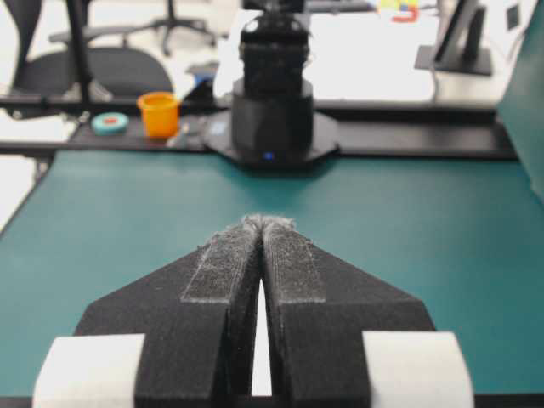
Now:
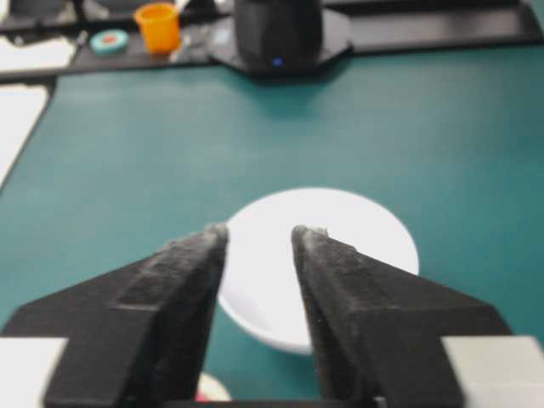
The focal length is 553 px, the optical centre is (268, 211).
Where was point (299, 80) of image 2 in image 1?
[288, 174]
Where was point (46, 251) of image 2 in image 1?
[27, 317]
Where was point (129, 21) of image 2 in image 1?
[131, 106]
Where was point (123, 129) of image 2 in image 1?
[116, 206]
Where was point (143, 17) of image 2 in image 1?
[145, 103]
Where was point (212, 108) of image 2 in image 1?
[204, 193]
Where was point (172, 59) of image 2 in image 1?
[169, 144]
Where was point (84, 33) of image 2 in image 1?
[87, 113]
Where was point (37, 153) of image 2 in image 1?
[29, 221]
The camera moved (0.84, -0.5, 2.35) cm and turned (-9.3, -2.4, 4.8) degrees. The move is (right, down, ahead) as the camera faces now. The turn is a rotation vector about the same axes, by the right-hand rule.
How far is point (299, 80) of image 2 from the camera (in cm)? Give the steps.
Same point in image 1: (288, 174)
Lens distortion: small
With the camera's turn undone = (288, 174) rotated by (9.3, 2.4, -4.8) degrees = (305, 79)
Parallax in x = 305 − 299 = 6 px, too small to triangulate
Estimated depth ≈ 75.4 cm
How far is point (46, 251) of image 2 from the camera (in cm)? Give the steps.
Same point in image 1: (27, 317)
Lens distortion: small
With the camera's turn undone = (27, 317) rotated by (9.3, 2.4, -4.8) degrees = (64, 243)
Parallax in x = 64 − 46 = 18 px
Pixels from centre = 64 − 268 = -204 px
Depth = (focal length × move right − pixels from centre × move ahead) / parallax = (553 × 0.84 − (-204) × 2.35) / 18 = (464.52 − (-479.4)) / 18 = 943.92 / 18 = 52.4 cm
